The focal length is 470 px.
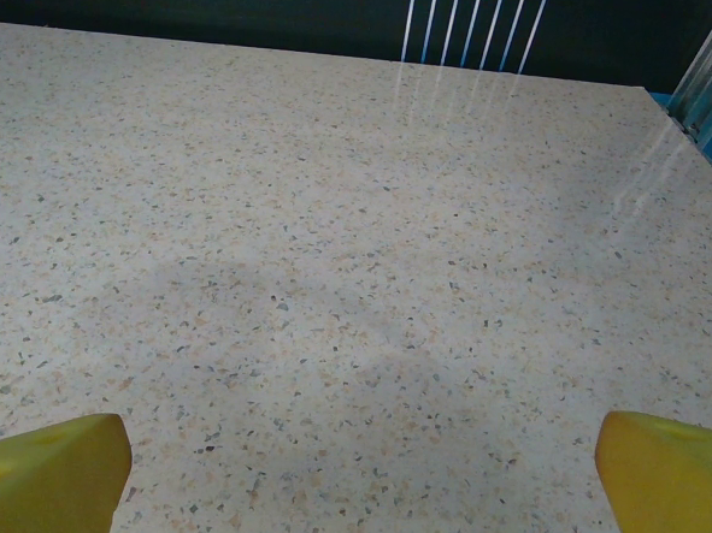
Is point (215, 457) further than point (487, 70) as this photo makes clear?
No

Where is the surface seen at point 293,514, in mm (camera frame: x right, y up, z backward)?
(-21, -83, -158)

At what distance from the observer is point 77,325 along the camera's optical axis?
19.9 centimetres

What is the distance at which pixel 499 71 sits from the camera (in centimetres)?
44.0

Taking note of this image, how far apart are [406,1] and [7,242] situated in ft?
1.137

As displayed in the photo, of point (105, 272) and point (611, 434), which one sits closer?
point (611, 434)

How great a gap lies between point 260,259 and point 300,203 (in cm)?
4.8

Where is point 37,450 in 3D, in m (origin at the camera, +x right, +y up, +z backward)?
(-0.052, -0.030, -0.076)

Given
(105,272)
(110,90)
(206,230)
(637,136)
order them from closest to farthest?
(105,272) < (206,230) < (110,90) < (637,136)

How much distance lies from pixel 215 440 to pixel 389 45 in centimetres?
37.4

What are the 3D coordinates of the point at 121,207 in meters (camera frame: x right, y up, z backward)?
(-0.126, 0.032, -0.251)

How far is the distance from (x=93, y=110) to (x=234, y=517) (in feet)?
0.920

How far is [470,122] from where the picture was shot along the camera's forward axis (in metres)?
0.350

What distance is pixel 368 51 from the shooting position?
1.405ft

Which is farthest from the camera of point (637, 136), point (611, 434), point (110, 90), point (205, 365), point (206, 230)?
point (637, 136)

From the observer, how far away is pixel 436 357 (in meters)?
0.206

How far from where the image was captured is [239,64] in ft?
1.237

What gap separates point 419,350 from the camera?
0.681ft

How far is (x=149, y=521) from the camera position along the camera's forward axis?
152mm

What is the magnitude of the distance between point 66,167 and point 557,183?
0.301 m

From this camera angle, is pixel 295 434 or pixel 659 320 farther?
pixel 659 320

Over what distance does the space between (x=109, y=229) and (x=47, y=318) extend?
5.7cm

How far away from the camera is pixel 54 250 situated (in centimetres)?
22.6
